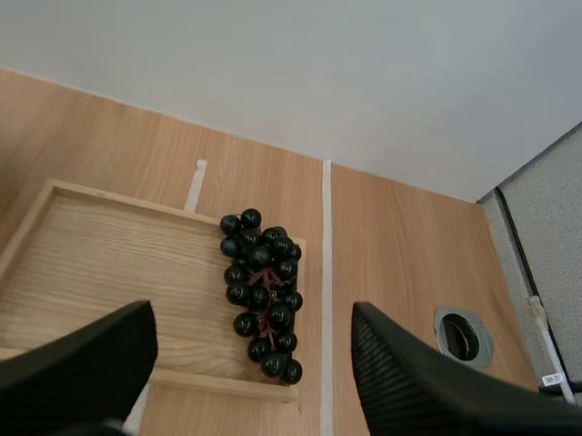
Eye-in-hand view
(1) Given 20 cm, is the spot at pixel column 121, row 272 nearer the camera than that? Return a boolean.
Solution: False
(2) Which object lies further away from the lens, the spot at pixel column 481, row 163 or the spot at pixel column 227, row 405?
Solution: The spot at pixel column 481, row 163.
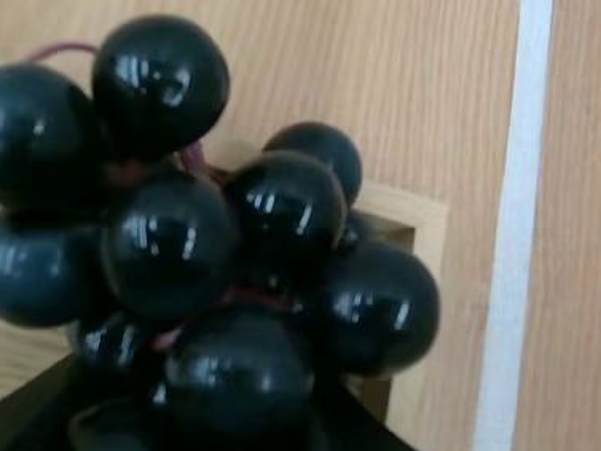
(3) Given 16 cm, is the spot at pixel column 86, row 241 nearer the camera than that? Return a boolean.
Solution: True
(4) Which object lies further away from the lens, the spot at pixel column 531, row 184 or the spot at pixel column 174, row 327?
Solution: The spot at pixel column 531, row 184.
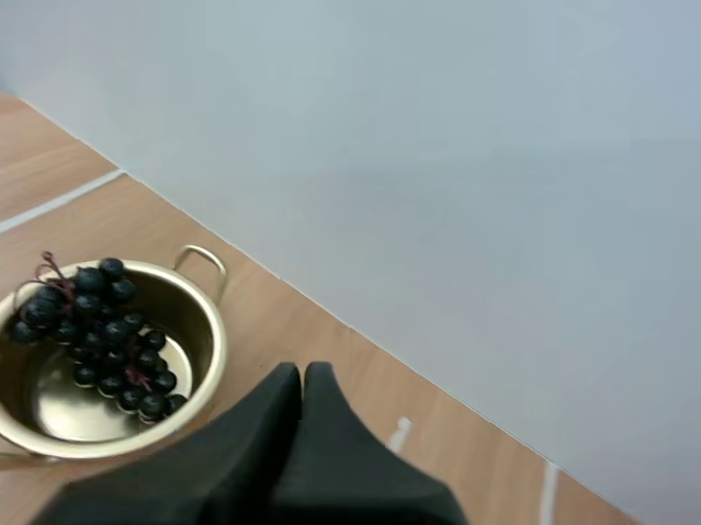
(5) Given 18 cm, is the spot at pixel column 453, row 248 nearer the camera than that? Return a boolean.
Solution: False
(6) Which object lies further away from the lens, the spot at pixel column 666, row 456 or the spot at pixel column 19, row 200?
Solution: The spot at pixel column 19, row 200.
